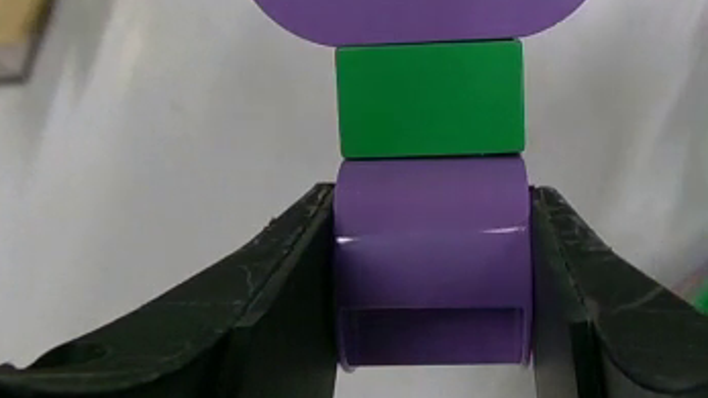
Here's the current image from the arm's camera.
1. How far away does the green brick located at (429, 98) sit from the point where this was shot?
13.6 cm.
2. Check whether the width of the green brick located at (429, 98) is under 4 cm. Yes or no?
Yes.
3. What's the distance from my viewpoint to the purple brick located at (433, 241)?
12.7 cm.
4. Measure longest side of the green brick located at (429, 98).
3.1 cm.
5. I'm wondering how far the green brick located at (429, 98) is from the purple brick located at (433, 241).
2.5 cm.
